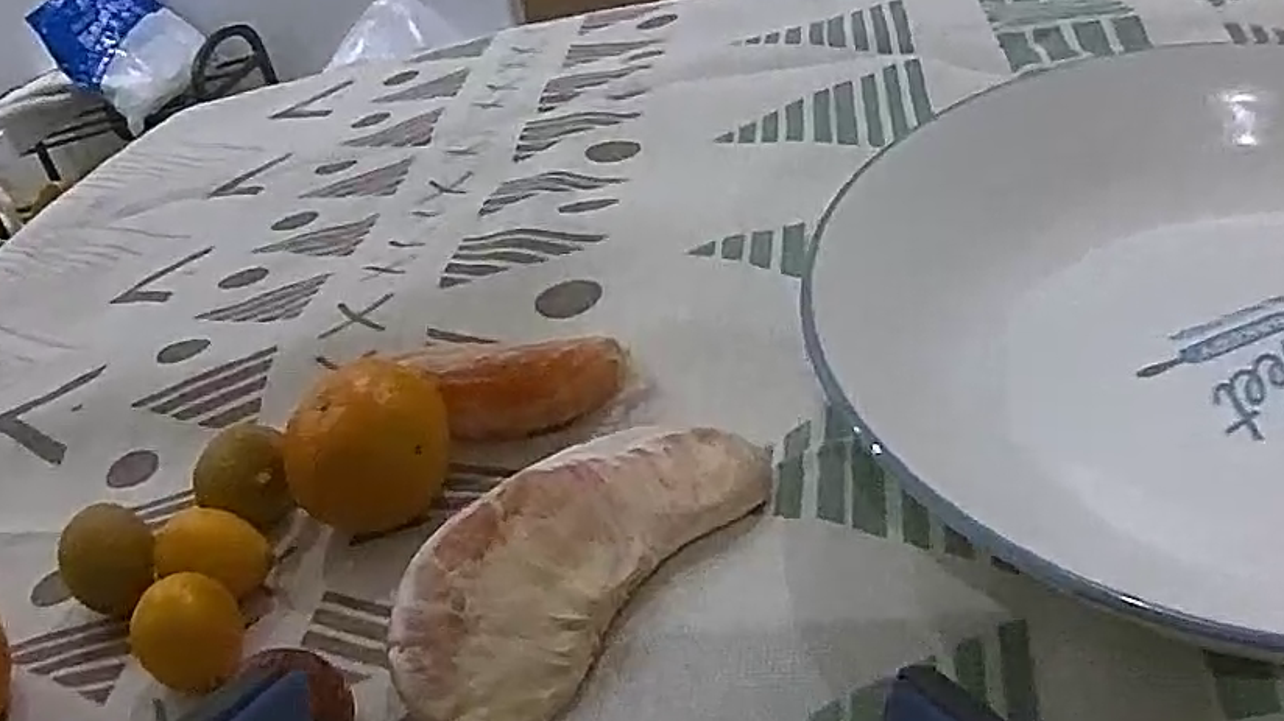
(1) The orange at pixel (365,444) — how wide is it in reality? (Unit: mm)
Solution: 38 mm
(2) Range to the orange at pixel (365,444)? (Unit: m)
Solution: 0.25 m
